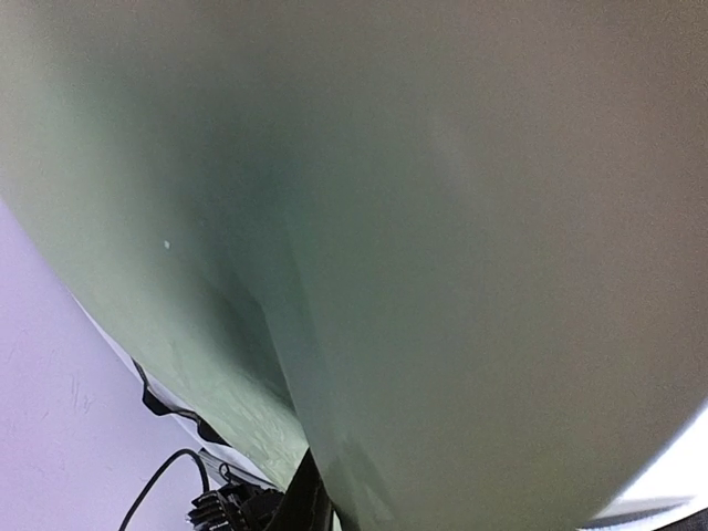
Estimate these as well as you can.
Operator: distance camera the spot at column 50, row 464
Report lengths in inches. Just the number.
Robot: 18.1
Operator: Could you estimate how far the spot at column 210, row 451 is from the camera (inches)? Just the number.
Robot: 25.3
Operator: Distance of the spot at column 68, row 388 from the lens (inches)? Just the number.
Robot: 20.5
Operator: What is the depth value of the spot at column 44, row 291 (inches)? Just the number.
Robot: 20.9
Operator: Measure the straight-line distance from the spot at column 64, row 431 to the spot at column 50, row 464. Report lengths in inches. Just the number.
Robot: 2.7
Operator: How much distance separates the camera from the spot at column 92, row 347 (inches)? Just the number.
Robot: 22.4
